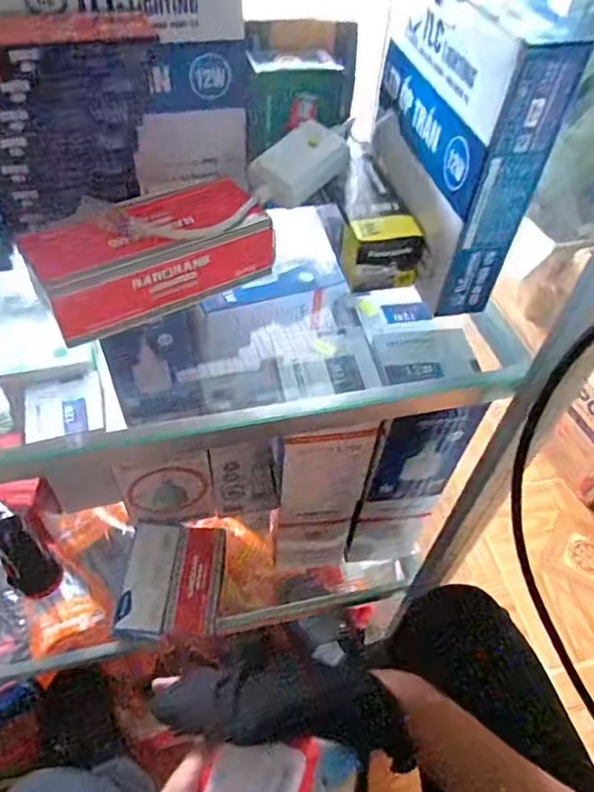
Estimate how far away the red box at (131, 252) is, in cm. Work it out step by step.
Opposite edges: (43, 294), (266, 213)
Real size ≈ 17.4 cm
Size in pixels = √((266 - 43)² + (294 - 213)²) = 237 px
Focal length ≈ 570 px
Distance = focal length · real size / size in pixels = 570 · 17.4 / 237 = 41.8 cm
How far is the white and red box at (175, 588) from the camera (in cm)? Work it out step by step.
Opposite edges: (169, 524), (169, 638)
Real size ≈ 13.0 cm
Size in pixels = 638 - 524 = 114 px
Distance = focal length · real size / size in pixels = 570 · 13.0 / 114 = 65.0 cm
